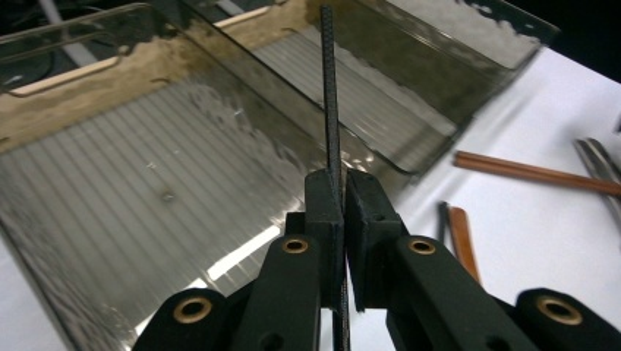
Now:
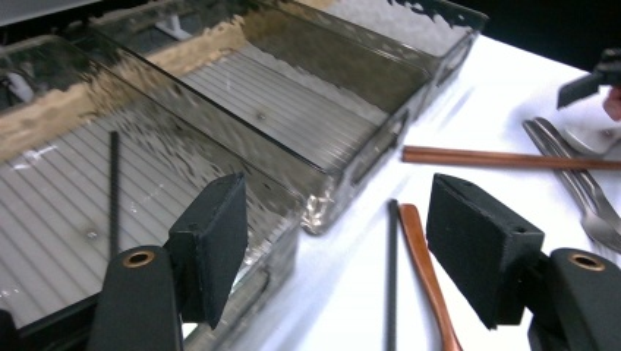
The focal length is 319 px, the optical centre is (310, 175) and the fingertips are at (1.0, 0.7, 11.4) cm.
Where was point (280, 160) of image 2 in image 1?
[359, 154]
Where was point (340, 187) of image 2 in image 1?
[405, 187]
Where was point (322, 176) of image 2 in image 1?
[401, 177]
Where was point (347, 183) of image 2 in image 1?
[413, 184]
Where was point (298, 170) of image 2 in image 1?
[376, 167]
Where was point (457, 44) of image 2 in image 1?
[527, 57]
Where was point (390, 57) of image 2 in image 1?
[459, 63]
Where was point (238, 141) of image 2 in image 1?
[313, 128]
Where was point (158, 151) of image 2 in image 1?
[228, 126]
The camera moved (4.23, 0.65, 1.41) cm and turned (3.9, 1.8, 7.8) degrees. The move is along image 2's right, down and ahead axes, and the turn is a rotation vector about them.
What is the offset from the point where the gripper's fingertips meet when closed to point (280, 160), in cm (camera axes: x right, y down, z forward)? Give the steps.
In image 1: (359, 154)
Lens distortion: small
Without the rotation = (359, 154) rotated by (-3.9, -1.8, -7.8) degrees = (347, 170)
Shift in x = 347 - 280 = 67 px
Pixels from centre = 347 - 310 = 37 px
Depth = (focal length * move right - pixels from centre * move ahead) / shift = (319 * 4.23 - 37 * 1.41) / 67 = (1349.37 - 52.17) / 67 = 1297.2 / 67 = 19.4 cm
Right of the camera = (x - centre x) * depth / focal length = (280 - 310) * 19.4 / 319 = -1.8 cm
Down from the camera = (y - centre y) * depth / focal length = (160 - 175) * 19.4 / 319 = -0.9 cm
From the fingertips = (right, down, depth) - fingertips = (-1.8, -0.9, 19.4) - (1.0, 0.7, 11.4) = (-2.8, -1.6, 8.0) cm
Would the fingertips close on that exact spot? no
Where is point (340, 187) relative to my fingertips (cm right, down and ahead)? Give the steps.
In image 1: (405, 187)
Lens distortion: small
Without the rotation = (405, 187) rotated by (-3.9, -1.8, -7.8) degrees = (397, 196)
Shift in x = 397 - 340 = 57 px
Pixels from centre = 397 - 310 = 87 px
Depth = (focal length * move right - pixels from centre * move ahead) / shift = (319 * 4.23 - 87 * 1.41) / 57 = (1349.37 - 122.67) / 57 = 1226.7 / 57 = 21.5 cm
Right of the camera = (x - centre x) * depth / focal length = (340 - 310) * 21.5 / 319 = 2.0 cm
Down from the camera = (y - centre y) * depth / focal length = (187 - 175) * 21.5 / 319 = 0.8 cm
From the fingertips = (right, down, depth) - fingertips = (2.0, 0.8, 21.5) - (1.0, 0.7, 11.4) = (1.0, 0.1, 10.1) cm
Would the fingertips close on that exact spot? no
